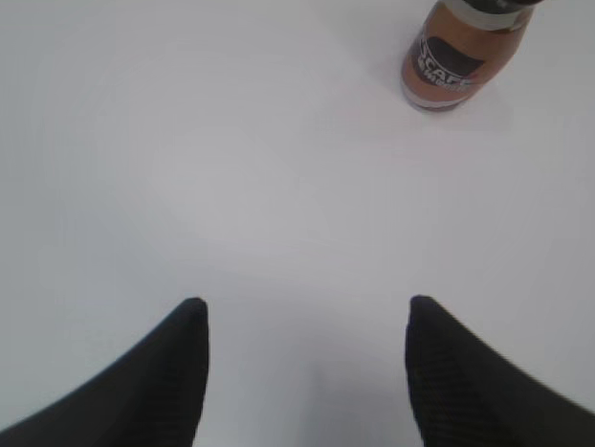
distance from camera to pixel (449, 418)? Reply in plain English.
Around 9.3 cm.
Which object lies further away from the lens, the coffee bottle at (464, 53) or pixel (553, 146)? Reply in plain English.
It would be pixel (553, 146).
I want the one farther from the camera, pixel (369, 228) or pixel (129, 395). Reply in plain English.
The farther one is pixel (369, 228).
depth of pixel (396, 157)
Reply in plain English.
About 34.3 cm from the camera.
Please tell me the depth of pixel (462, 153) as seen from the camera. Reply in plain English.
Looks like 34.5 cm.
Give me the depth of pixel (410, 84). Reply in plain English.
It's 32.5 cm away.
